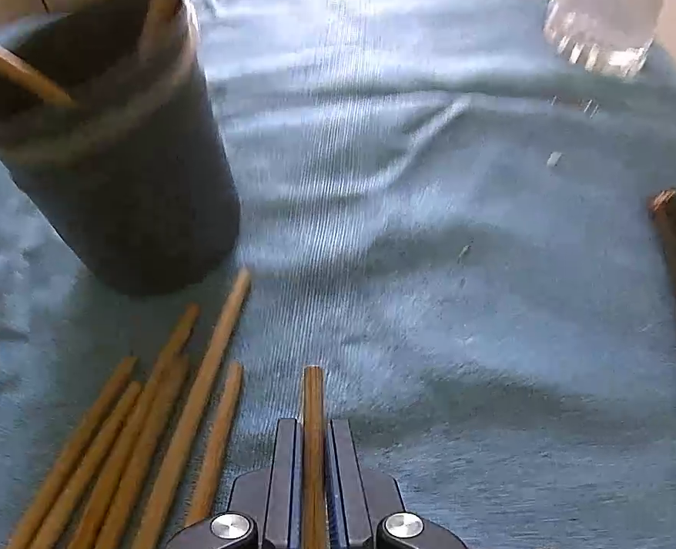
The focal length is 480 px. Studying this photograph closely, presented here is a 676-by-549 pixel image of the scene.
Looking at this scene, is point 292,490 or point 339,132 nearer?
point 292,490

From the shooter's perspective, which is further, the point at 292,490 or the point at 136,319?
the point at 136,319

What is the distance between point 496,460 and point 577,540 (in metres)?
0.043

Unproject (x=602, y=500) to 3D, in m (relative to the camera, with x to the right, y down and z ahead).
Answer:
(0.095, 0.076, 0.134)

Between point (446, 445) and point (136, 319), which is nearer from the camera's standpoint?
point (446, 445)

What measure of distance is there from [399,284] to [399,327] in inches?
0.72

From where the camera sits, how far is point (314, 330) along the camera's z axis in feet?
0.572

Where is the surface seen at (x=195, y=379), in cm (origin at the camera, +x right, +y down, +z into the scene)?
(-5.2, 3.9, 16.5)

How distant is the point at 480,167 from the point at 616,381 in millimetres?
114

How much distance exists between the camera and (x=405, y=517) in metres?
0.079

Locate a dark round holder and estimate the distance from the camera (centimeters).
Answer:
(129, 194), 13.8 centimeters

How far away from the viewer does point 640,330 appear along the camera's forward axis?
0.166 meters

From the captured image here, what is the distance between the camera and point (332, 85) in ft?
0.829

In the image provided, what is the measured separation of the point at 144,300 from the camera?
186mm

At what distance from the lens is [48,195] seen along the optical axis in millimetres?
129

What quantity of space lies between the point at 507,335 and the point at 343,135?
12.5 centimetres

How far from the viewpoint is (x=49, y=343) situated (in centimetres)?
17.7

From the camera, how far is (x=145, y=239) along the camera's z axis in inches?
6.17
